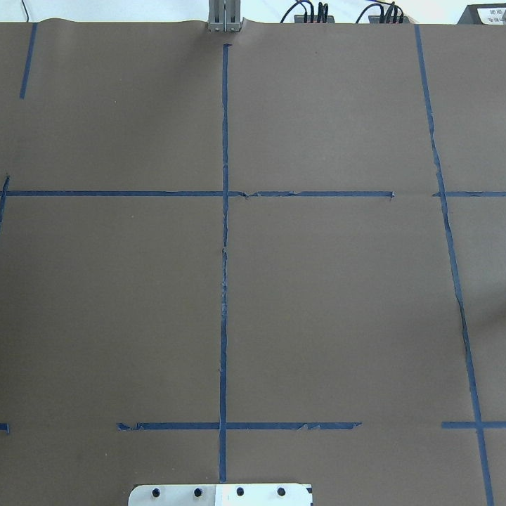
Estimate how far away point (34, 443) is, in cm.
74.6
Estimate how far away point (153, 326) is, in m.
0.812
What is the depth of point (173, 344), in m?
0.798
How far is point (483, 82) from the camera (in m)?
0.988
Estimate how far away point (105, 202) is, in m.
0.890
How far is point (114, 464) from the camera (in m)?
0.736
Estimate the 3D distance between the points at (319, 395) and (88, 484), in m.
0.372
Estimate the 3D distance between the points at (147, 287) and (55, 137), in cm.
35.6
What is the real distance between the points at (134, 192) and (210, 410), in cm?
40.7
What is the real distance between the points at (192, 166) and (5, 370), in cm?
47.1
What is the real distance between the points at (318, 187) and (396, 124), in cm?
21.3
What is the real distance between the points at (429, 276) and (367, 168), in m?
0.231
